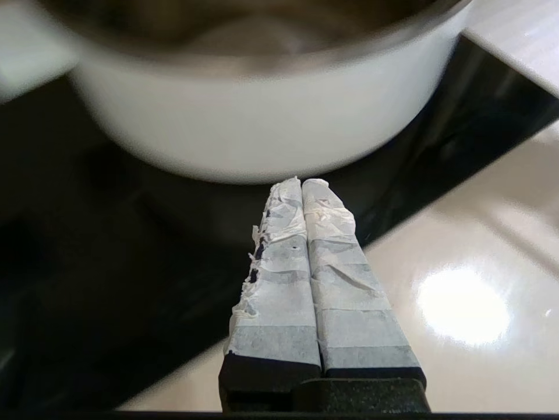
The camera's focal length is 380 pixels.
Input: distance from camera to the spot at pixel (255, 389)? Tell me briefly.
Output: The spot at pixel (255, 389) is at a depth of 6.9 cm.
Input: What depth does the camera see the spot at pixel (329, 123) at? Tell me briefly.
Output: The z-distance from the camera to the spot at pixel (329, 123) is 24.7 cm.
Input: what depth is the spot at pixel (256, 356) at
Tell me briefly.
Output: The spot at pixel (256, 356) lies at roughly 7.6 cm from the camera.
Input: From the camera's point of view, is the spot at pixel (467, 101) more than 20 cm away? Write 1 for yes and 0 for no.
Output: 1
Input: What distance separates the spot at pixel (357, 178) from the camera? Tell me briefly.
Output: The spot at pixel (357, 178) appears at a camera distance of 29.5 cm.
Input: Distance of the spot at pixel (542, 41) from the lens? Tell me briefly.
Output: The depth of the spot at pixel (542, 41) is 37.3 cm.
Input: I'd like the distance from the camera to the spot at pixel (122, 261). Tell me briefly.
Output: The camera sees the spot at pixel (122, 261) at a depth of 26.1 cm.
